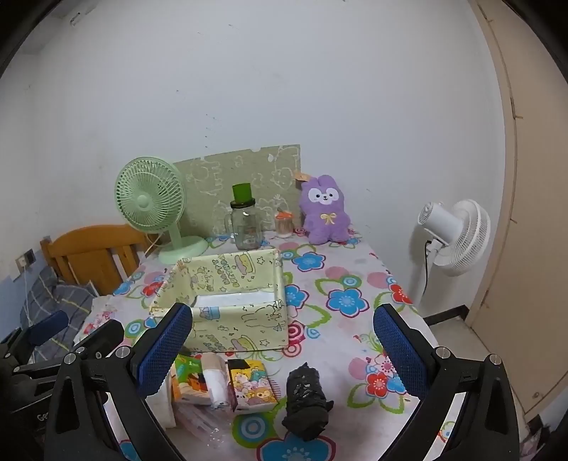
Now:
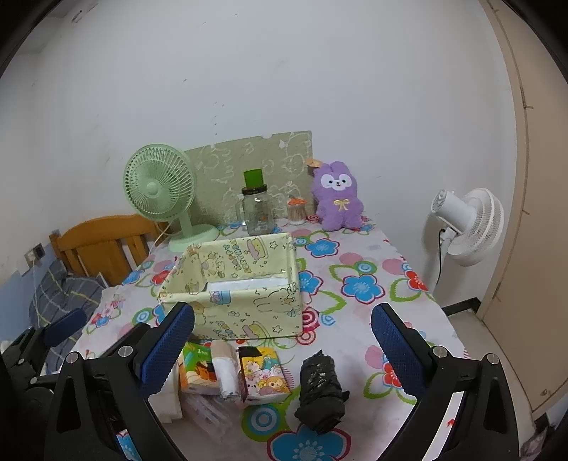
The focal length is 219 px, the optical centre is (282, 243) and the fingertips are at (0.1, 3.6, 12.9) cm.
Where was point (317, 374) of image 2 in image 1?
[302, 385]
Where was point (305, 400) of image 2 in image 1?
[292, 409]
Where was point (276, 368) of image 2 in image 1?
[263, 380]
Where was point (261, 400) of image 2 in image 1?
[250, 410]
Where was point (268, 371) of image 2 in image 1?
[256, 382]
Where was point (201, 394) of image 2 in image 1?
[193, 404]
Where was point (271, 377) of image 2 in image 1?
[259, 388]
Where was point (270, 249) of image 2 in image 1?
[257, 265]
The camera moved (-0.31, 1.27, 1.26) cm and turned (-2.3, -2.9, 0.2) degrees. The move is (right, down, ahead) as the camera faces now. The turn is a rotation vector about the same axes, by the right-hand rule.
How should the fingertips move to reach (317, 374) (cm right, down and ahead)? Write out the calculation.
In image 1: (302, 385)
Lens distortion: too large to triangulate
Estimated depth ≈ 20.9 cm
Right of the camera ≈ 3.9 cm
Down from the camera ≈ 14.5 cm
Offset = (right, down, depth) - fingertips = (3.9, 14.5, 20.9) - (0.1, 3.6, 12.9) = (3.8, 10.9, 8.0) cm
Between the fingers? no
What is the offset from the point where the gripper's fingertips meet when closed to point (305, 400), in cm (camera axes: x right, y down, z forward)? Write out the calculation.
In image 1: (292, 409)
Lens distortion: too large to triangulate
Estimated depth ≈ 18.6 cm
Right of the camera ≈ 2.4 cm
Down from the camera ≈ 16.5 cm
Offset = (right, down, depth) - fingertips = (2.4, 16.5, 18.6) - (0.1, 3.6, 12.9) = (2.3, 12.9, 5.7) cm
Between the fingers? no
